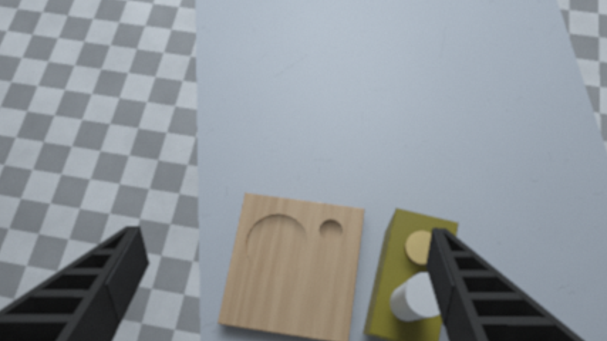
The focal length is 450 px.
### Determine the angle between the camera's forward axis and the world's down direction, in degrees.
21 degrees

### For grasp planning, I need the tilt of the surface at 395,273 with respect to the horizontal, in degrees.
0 degrees

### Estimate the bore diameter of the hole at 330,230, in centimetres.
1.4 cm

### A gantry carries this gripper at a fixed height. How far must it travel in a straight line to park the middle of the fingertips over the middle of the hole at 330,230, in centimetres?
3.7 cm

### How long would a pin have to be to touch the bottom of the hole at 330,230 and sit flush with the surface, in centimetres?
0.5 cm

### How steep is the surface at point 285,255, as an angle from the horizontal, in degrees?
0 degrees

